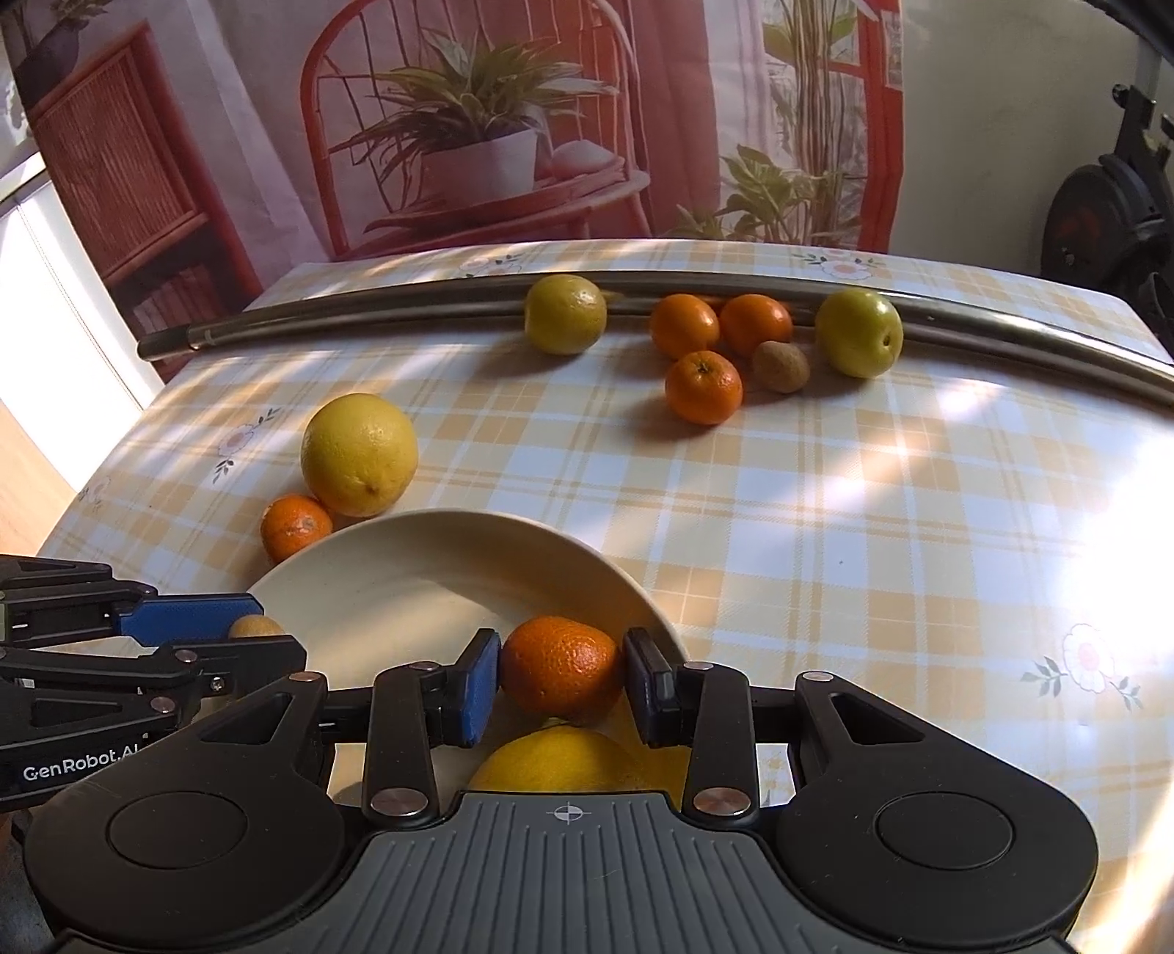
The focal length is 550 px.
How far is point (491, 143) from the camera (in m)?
0.555
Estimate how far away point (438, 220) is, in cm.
61.5
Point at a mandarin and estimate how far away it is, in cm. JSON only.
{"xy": [562, 676], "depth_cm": 12.7}
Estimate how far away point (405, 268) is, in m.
0.462
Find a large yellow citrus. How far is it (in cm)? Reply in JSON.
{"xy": [558, 760], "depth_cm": 11.1}
